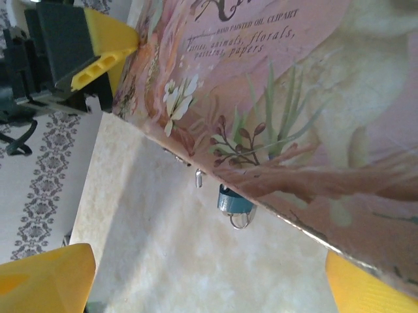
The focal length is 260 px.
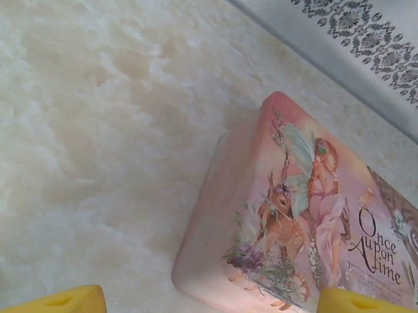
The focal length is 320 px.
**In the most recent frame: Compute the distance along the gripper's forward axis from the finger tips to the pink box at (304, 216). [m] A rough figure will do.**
roughly 0.14 meters

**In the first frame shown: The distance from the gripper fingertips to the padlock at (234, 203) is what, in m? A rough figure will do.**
roughly 0.07 meters

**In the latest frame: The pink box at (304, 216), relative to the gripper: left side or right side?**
right

